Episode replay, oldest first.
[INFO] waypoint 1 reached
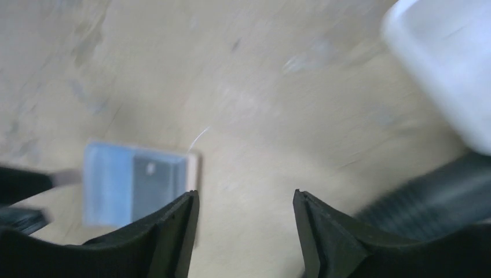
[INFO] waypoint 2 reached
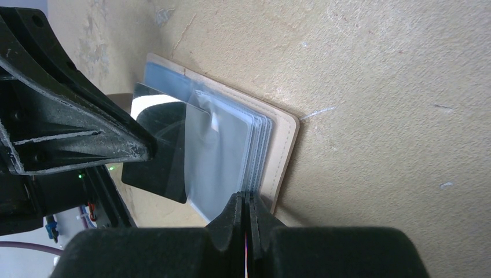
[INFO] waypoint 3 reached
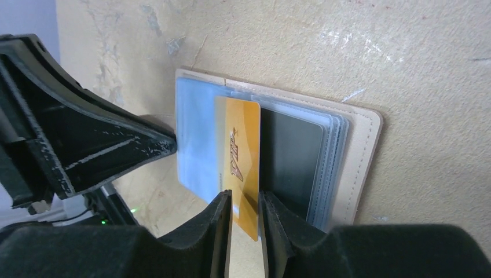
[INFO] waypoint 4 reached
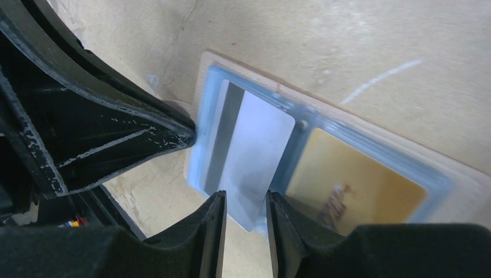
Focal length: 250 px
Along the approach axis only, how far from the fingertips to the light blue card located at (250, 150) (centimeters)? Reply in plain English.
Projected onto the approach axis, the distance from the fingertips to the light blue card located at (250, 150) comes to 3.0 cm.
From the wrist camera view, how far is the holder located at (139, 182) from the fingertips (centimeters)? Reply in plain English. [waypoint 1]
The holder located at (139, 182) is located 18.1 cm from the end effector's fingertips.
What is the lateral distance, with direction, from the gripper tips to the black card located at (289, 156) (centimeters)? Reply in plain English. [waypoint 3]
Compared with the fingertips, the black card located at (289, 156) sits off to the side by 2.5 cm right.
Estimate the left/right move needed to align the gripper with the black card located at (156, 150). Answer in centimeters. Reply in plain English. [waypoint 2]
Centering the tool tip on the black card located at (156, 150) calls for a sideways translation of 6.5 cm left.
